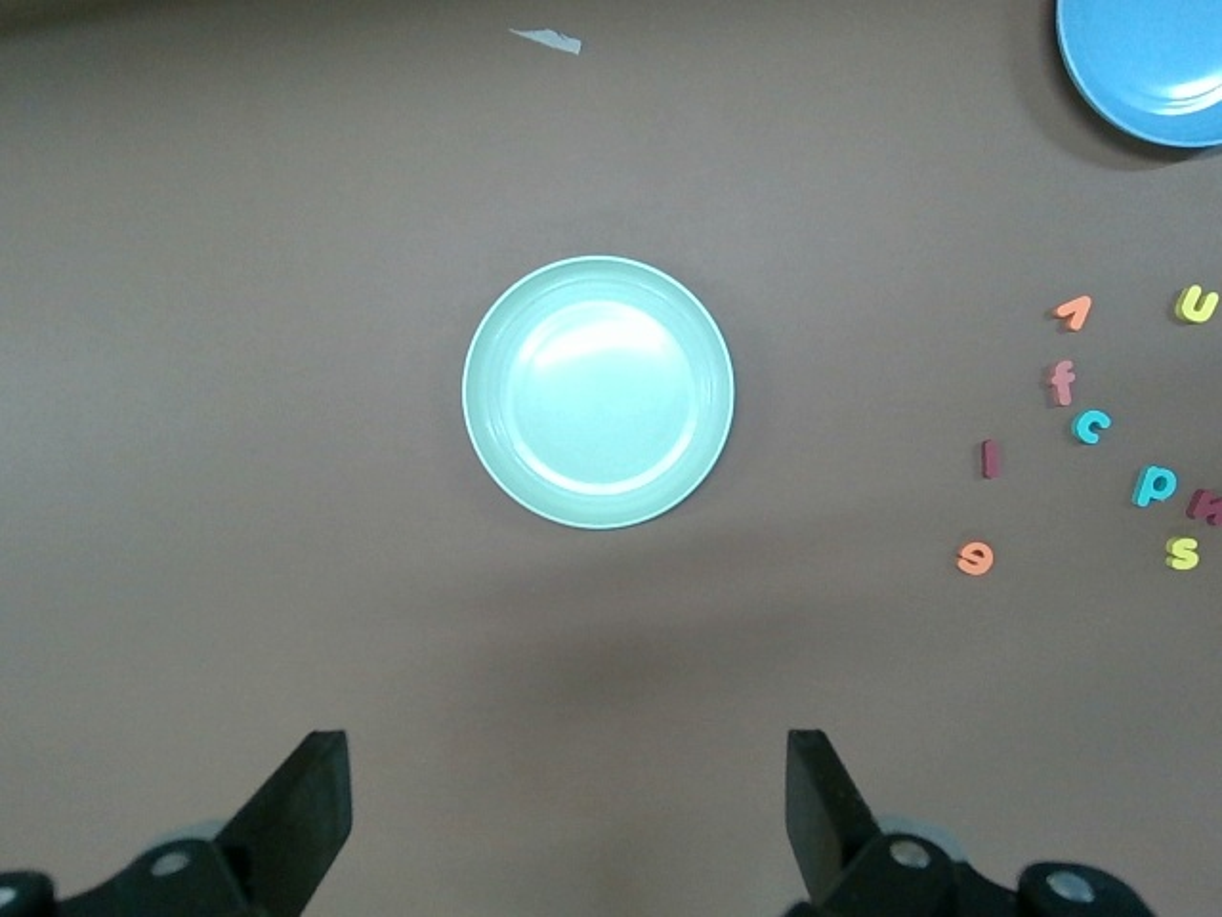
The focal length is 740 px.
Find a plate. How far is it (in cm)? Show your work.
Location: (596, 373)
Edges: (597, 256), (597, 528)
Size in pixels = 528 − 256 = 272 px
True size ≈ 19.7 cm
Depth = focal length × true size ÷ size in pixels = 740 × 19.7 ÷ 272 = 53.6 cm
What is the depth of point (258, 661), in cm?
58.8
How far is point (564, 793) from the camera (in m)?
0.59
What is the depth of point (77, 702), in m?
0.59
